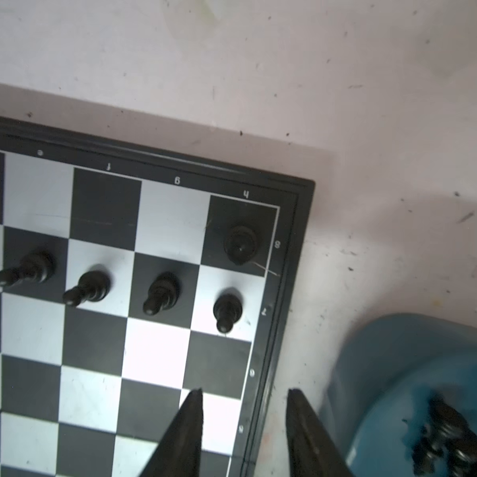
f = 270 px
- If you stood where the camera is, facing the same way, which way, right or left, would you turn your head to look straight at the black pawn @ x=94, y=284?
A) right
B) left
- B
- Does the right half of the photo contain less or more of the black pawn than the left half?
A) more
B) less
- B
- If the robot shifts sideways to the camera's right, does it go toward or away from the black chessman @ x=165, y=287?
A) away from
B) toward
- A
